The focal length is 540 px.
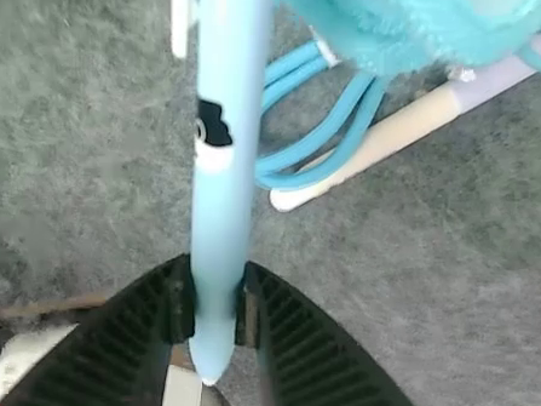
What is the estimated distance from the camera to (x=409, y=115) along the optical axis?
7.54 inches

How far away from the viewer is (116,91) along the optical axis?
193 millimetres

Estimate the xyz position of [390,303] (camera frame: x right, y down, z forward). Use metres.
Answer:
(0.051, 0.043, 0.235)

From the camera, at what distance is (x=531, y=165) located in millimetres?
209

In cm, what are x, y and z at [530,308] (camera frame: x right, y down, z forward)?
(11.0, 4.4, 23.7)

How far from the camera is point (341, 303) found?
23.5 cm

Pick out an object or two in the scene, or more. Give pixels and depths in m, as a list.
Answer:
- white pen (458, 103): 0.190 m
- light blue pen (230, 106): 0.103 m

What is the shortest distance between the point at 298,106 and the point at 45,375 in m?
0.133

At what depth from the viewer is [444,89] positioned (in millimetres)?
189

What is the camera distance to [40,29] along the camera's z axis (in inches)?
7.24

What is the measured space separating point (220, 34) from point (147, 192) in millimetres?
124

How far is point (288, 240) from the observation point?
0.724ft

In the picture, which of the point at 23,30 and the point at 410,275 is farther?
the point at 410,275

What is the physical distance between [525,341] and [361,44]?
18.0 centimetres

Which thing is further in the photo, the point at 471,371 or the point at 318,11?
the point at 471,371

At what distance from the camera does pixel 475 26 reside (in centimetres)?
10.9

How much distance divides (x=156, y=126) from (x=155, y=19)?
0.038 meters

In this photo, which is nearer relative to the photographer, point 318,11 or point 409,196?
point 318,11
